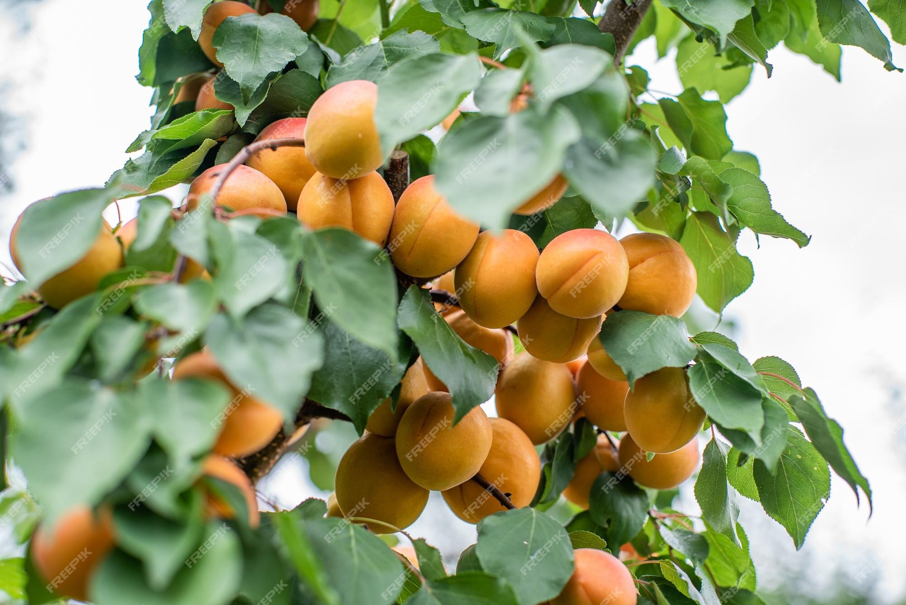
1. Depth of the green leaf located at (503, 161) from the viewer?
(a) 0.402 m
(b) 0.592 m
a
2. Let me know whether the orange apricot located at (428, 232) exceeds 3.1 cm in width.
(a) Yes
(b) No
a
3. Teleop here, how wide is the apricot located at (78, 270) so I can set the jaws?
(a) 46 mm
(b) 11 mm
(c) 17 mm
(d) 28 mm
a
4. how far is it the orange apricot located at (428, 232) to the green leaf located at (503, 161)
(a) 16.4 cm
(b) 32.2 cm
a
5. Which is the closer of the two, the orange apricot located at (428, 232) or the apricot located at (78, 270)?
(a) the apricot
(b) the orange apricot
a
